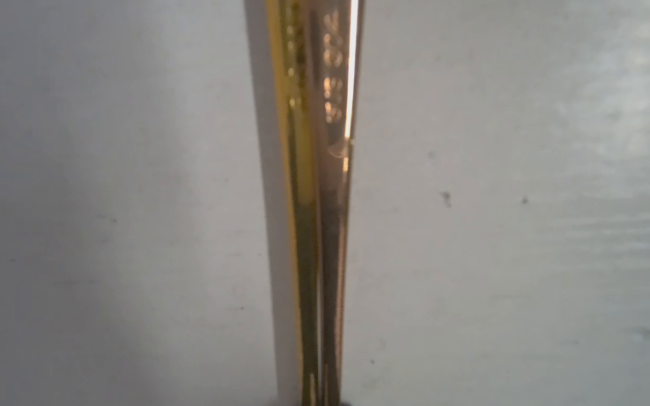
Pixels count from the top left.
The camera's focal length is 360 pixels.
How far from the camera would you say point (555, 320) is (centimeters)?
Estimated at 8.2 cm.
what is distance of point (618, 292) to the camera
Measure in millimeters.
Point (618, 292) sits about 79 mm away.
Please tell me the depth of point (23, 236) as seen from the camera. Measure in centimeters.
I'd estimate 7.4 cm.
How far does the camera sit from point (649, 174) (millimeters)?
Around 69 mm.
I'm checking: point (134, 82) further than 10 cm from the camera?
no
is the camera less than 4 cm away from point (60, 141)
no
